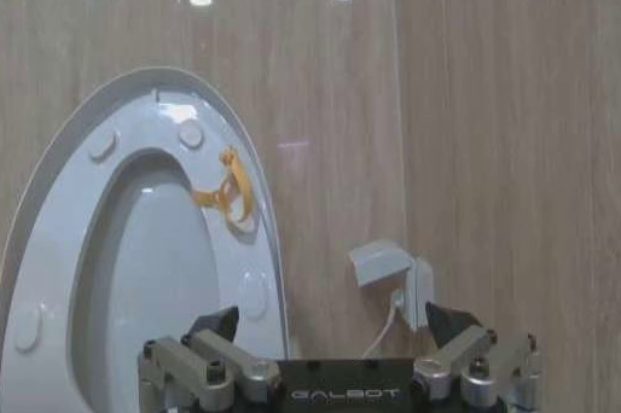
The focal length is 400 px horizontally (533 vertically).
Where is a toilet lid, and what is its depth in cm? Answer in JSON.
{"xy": [115, 261], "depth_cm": 57.5}
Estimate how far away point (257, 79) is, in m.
0.861
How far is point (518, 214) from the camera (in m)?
0.482
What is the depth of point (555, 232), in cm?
42.1
